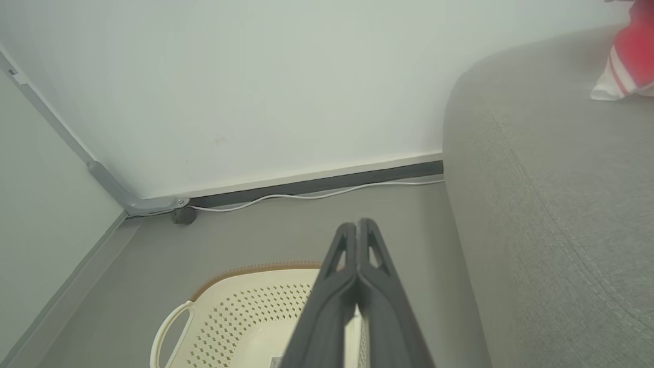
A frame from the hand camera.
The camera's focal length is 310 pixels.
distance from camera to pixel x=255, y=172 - 93 centimetres.
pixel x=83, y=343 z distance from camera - 73 centimetres.
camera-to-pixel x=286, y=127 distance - 81 centimetres.
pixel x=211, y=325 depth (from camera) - 54 centimetres.
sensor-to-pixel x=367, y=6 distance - 61 centimetres.
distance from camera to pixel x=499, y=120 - 35 centimetres.
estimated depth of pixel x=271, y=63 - 71 centimetres.
